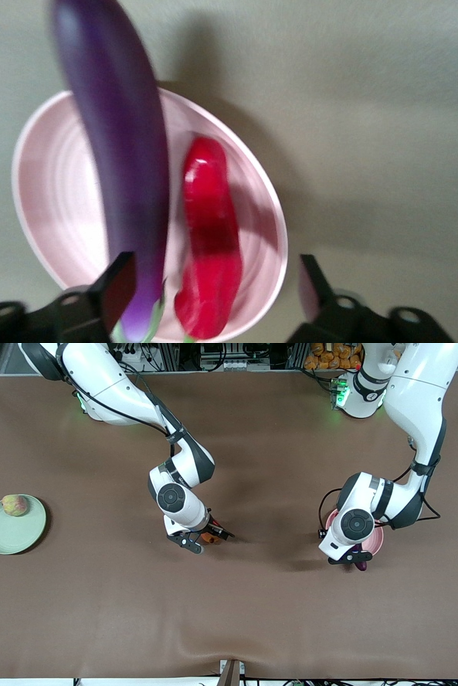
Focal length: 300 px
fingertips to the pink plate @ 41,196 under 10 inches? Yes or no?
Yes.
